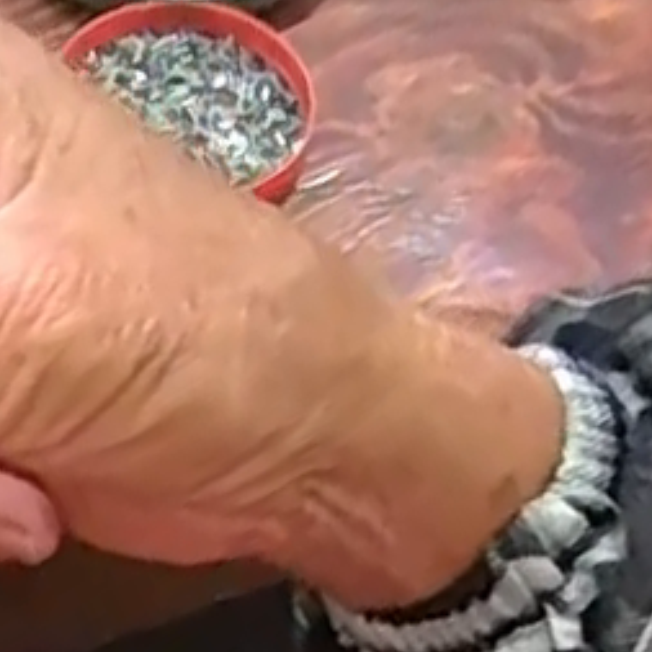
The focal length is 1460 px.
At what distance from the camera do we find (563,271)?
1.478 ft

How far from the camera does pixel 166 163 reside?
20.7 centimetres

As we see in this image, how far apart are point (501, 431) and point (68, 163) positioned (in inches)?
3.18

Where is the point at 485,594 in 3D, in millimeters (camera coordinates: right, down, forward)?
(26, 43, 238)

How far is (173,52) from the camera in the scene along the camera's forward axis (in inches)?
18.39

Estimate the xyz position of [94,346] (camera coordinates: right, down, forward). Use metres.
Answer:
(-0.029, 0.003, 0.182)

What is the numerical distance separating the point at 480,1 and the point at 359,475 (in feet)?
1.07

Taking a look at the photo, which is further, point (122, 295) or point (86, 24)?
point (86, 24)

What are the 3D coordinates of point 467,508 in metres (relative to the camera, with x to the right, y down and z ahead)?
(0.022, 0.029, 0.231)

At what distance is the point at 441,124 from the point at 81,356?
312 millimetres

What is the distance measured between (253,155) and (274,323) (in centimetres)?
25.4

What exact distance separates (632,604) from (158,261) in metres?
0.09

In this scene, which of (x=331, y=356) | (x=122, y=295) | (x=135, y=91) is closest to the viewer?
(x=122, y=295)

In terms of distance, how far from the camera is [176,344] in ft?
0.62

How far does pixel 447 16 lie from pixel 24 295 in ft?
1.16

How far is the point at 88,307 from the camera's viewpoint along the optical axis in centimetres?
18.2

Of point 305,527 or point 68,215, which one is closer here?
point 68,215

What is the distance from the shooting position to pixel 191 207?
204 millimetres

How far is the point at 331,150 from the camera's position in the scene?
46.3 cm

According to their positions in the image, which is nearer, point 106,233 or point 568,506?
point 106,233

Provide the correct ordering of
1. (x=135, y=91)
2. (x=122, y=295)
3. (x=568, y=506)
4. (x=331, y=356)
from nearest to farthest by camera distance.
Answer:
(x=122, y=295), (x=331, y=356), (x=568, y=506), (x=135, y=91)

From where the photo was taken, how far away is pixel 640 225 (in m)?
0.47

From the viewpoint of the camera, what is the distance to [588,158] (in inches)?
18.71
